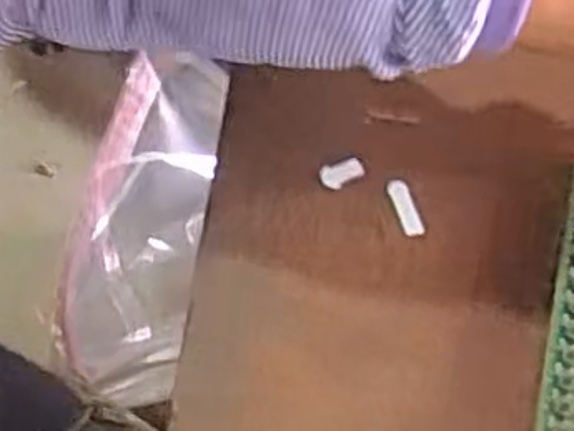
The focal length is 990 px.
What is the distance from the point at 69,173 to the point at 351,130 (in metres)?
0.85

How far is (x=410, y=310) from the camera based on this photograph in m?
0.38

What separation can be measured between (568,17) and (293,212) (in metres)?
0.12

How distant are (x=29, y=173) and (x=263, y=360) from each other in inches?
35.67

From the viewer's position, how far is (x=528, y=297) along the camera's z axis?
1.277 feet

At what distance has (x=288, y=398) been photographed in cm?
35.2

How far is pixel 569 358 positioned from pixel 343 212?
0.10 m

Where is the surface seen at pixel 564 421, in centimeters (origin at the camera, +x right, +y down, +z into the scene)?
(9.4, 7.1, 34.2)

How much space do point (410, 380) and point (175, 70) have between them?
0.55 metres

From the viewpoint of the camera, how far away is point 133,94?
0.85m

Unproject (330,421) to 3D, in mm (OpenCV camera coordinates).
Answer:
(15, 74, 351)

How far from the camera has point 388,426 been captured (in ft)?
1.16

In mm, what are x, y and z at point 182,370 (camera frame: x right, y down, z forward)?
(-38, 56, 354)

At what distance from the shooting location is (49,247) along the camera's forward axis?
1180 mm

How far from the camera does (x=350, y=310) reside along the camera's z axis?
37.4 cm

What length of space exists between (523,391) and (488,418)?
1.8cm

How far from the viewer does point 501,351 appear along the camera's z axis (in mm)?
376

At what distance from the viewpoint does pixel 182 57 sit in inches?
33.97
